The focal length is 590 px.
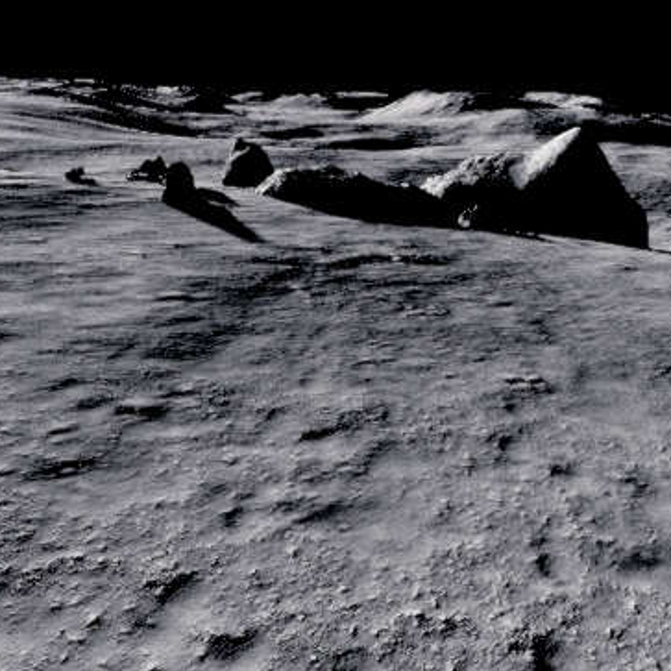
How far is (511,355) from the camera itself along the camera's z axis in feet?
46.0

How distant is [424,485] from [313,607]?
2794 mm

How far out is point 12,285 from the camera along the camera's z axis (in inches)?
641

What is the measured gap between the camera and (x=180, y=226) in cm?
2277

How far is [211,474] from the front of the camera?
30.9 ft

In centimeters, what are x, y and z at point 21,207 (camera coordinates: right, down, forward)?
(-1245, -520, 2348)

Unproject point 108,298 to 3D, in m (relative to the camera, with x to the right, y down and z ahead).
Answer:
(-5.98, -1.09, 15.91)

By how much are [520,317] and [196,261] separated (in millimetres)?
10180

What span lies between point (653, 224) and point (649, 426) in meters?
59.0

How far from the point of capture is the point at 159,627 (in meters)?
6.94

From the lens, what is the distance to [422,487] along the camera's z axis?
9.36 meters

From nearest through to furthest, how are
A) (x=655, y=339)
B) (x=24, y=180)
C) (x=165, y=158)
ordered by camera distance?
1. (x=655, y=339)
2. (x=24, y=180)
3. (x=165, y=158)

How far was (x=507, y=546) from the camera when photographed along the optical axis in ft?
27.1

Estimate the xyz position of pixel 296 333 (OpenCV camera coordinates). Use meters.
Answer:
(-0.92, -0.14, 14.56)

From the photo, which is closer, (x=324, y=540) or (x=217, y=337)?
(x=324, y=540)

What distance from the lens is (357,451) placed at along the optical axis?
10.1 metres

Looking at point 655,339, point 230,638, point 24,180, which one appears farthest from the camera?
point 24,180

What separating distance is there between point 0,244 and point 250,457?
14.2m

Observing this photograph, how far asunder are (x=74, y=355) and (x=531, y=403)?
31.0 ft

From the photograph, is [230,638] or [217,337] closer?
[230,638]

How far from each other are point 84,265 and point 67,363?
6520 mm

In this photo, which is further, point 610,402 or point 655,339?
point 655,339

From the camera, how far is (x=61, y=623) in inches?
273
